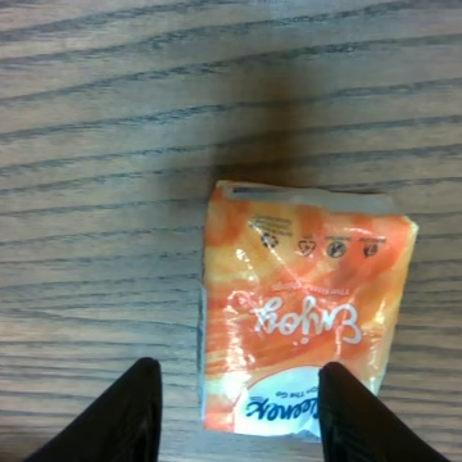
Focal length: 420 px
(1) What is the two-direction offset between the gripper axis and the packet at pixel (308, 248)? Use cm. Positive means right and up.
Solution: 1.6, 2.4
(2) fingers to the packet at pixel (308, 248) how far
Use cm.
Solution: 3.5
